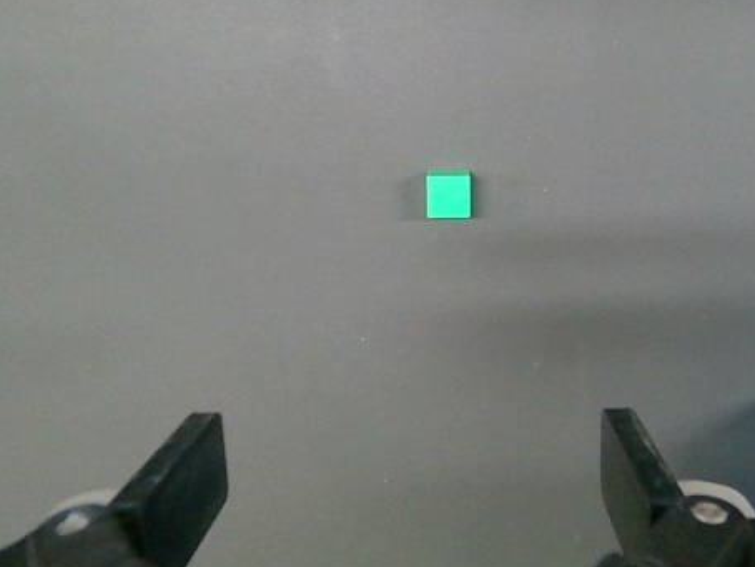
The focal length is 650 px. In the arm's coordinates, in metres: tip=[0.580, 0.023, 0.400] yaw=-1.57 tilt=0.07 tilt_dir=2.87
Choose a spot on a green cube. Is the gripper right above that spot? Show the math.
Green cube: at (448, 187)
Going straight down, the gripper lands at: (452, 213)
Error right in the picture ≈ -0.003 m
Error up in the picture ≈ 0.022 m
Picture right, in the arm's axes = (cos(yaw), sin(yaw)) = (cos(-1.57), sin(-1.57)) = (0.001, -1.000)
Picture up, in the arm's axes = (-sin(yaw), cos(yaw)) = (1.000, 0.001)
Move = error right × picture right + error up × picture up = -0.003 × (0.001, -1.000) + 0.022 × (1.000, 0.001) = (0.022, 0.003) m
New position = tip + move = (0.580, 0.023) + (0.022, 0.003) = (0.602, 0.026) m
Distance to move = √(0.022² + 0.003²) = 0.022 m
Lined up (within 0.02 m)? 0.022 ≥ 0.02, so no
